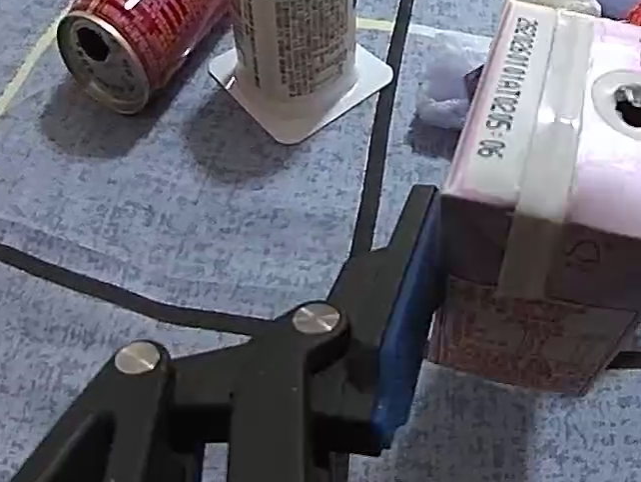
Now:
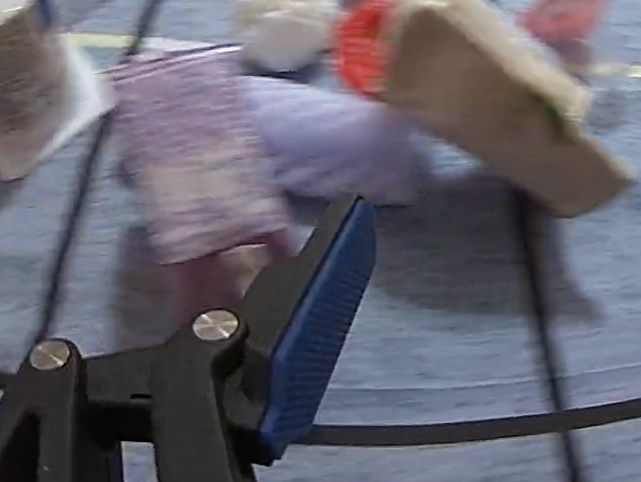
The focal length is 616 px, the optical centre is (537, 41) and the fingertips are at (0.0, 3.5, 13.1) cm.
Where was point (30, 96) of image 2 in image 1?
[324, 63]
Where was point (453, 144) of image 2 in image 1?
out of view
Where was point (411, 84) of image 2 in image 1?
out of view
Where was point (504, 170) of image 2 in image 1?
out of view
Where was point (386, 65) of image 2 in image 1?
out of view
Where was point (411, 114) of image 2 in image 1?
out of view
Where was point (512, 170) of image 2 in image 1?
out of view
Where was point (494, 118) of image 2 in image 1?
out of view
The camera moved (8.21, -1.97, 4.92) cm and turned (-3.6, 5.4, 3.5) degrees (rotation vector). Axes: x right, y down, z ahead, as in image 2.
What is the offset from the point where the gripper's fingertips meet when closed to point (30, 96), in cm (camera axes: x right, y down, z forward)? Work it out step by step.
In image 1: (324, 63)
Lens distortion: too large to triangulate
Depth ≈ 16.5 cm
Right of the camera ≈ -18.3 cm
Down from the camera ≈ 2.0 cm
From the fingertips = (right, down, depth) − fingertips = (-18.3, 2.0, 16.5) − (0.0, 3.5, 13.1) = (-18.3, -1.5, 3.4) cm
If I closed now, would that point be between the fingertips? no
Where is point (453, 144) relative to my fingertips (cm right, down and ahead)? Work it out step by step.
In image 1: out of view, so can't triangulate
Depth ≈ 18.4 cm
Right of the camera = (x − centre x) × depth / focal length = (453 − 537) × 18.4 / 616 = -2.5 cm
Down from the camera = (y − centre y) × depth / focal length = (144 − 41) × 18.4 / 616 = 3.1 cm
From the fingertips = (right, down, depth) − fingertips = (-2.5, 3.1, 18.4) − (0.0, 3.5, 13.1) = (-2.5, -0.4, 5.3) cm
If I closed now, would that point be between the fingertips? no
